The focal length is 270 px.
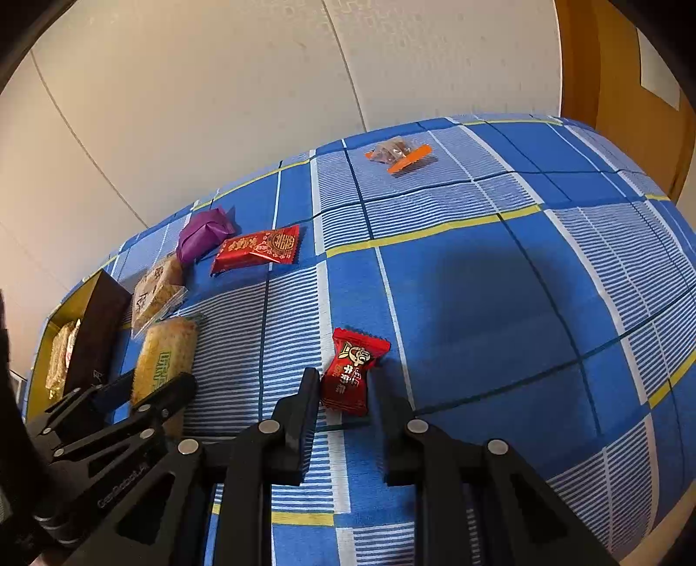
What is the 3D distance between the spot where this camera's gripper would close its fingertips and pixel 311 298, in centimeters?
5.8

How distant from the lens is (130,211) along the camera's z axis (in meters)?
0.330

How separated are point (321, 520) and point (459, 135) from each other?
13.29 inches

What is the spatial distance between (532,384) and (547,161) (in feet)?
0.728

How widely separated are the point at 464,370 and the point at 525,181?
0.566ft

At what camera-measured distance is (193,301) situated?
201 millimetres

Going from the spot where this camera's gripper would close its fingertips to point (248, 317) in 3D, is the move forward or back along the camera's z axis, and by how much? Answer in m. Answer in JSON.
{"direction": "forward", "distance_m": 0.044}

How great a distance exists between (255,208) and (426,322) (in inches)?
7.85

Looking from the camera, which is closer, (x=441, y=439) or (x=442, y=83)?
(x=441, y=439)

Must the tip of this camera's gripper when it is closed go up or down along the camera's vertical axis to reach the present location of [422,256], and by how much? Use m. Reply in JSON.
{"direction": "up", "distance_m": 0.065}

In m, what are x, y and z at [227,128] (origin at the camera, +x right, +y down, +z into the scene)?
(-0.150, -0.229, 0.273)

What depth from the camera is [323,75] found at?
0.786 ft

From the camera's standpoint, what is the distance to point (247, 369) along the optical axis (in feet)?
0.499

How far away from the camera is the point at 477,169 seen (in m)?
0.191

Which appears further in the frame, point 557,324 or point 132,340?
point 132,340

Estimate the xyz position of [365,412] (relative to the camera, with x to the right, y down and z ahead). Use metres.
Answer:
(0.011, 0.051, 0.118)

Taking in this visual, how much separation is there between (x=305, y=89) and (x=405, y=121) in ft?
0.467

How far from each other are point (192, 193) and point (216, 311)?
0.882 ft

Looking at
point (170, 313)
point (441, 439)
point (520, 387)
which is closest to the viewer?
point (441, 439)

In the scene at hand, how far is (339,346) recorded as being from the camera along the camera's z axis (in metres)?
0.128

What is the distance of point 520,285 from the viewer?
13.0 cm

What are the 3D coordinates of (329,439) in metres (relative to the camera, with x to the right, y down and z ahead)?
(-0.006, 0.066, 0.118)

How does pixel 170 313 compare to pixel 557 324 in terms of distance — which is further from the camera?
pixel 170 313

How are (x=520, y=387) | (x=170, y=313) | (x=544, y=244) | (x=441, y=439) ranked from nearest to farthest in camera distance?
(x=441, y=439)
(x=520, y=387)
(x=544, y=244)
(x=170, y=313)

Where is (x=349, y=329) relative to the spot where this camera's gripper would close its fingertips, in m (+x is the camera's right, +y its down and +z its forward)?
(0.003, -0.022, 0.018)

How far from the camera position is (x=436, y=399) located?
0.376ft

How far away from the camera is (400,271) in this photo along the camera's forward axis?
15.9 cm
